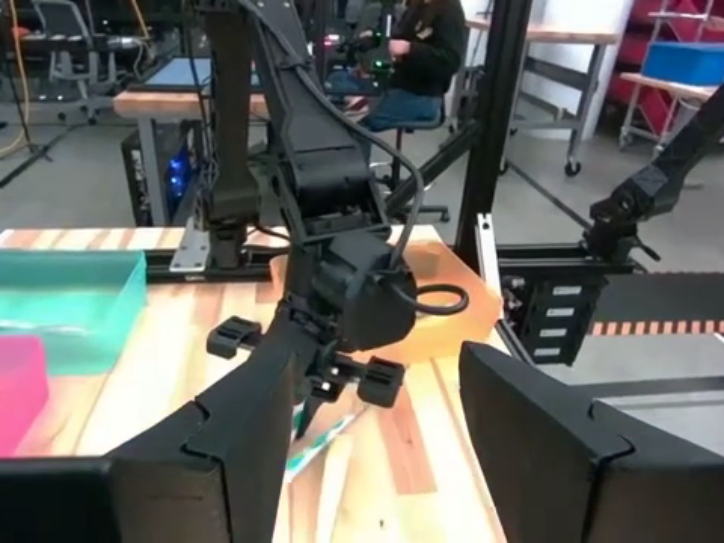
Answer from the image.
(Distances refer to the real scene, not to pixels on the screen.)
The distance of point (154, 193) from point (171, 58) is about 3.2 ft.
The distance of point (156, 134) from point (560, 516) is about 6.9 ft.
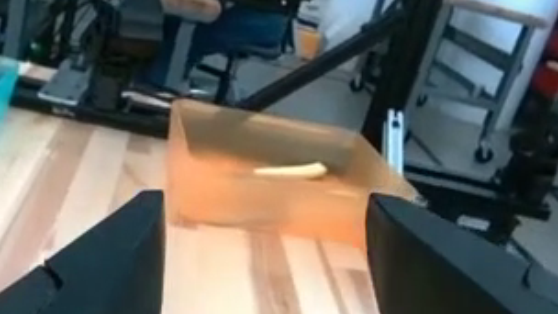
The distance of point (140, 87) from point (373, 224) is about 2.5 ft.
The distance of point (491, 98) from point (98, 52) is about 12.4 ft.
